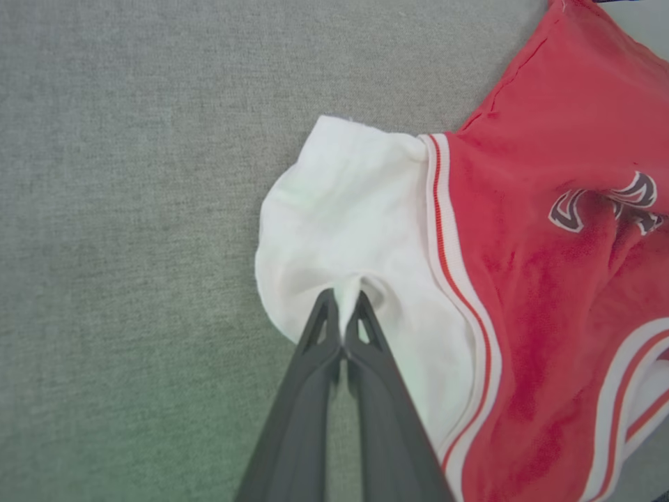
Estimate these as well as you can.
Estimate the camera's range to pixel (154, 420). Around 0.11 metres.
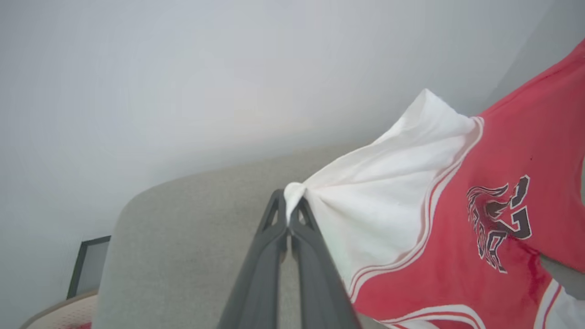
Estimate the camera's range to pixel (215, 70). Around 0.41 metres.
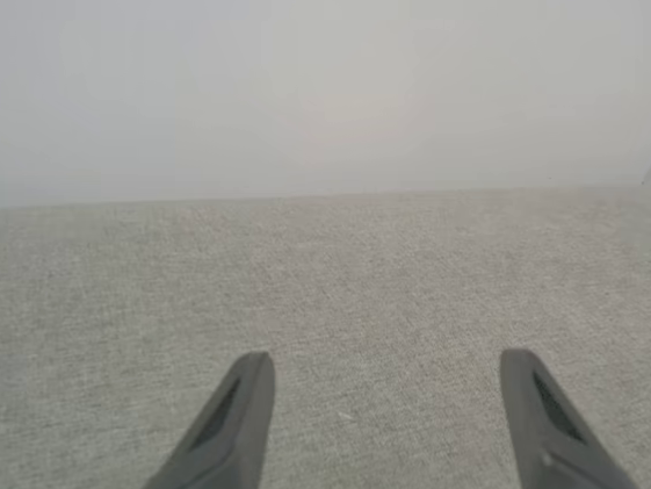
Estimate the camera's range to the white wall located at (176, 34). Around 0.40 metres.
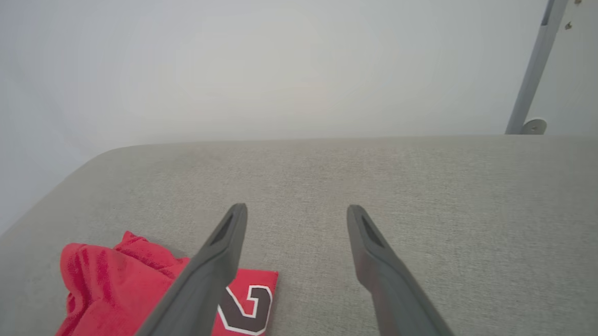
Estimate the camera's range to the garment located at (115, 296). Around 0.23 metres.
